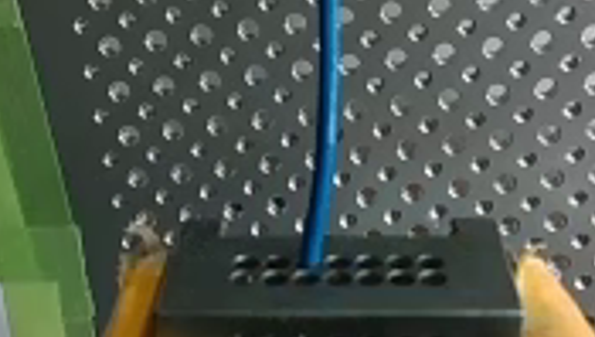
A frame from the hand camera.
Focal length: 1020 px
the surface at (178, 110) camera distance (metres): 0.442
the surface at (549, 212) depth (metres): 0.444
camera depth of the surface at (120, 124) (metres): 0.447
